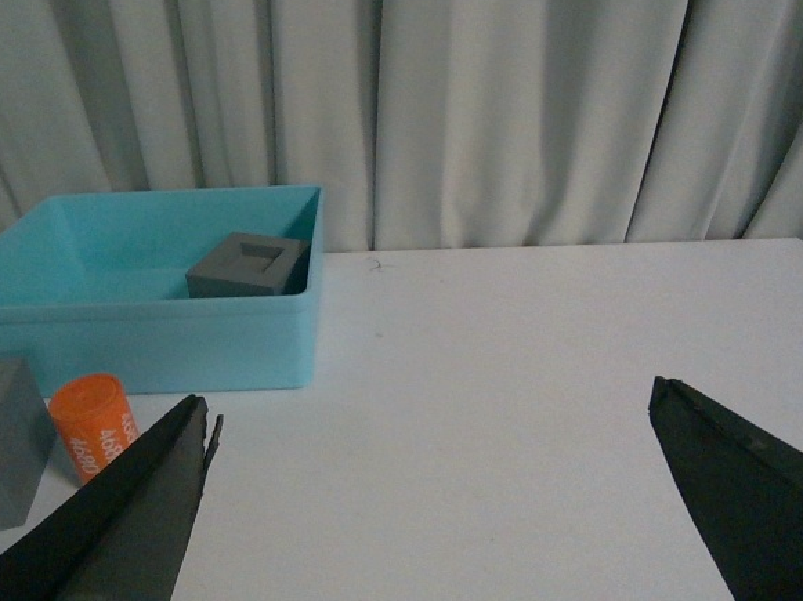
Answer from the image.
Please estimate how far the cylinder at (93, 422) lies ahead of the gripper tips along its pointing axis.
around 182 mm
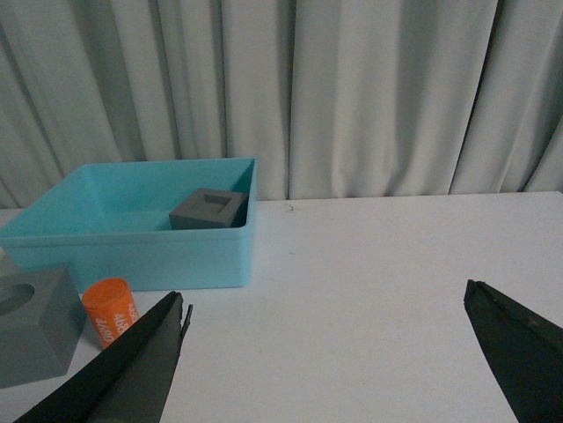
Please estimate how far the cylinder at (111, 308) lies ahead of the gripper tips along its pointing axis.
around 183 mm
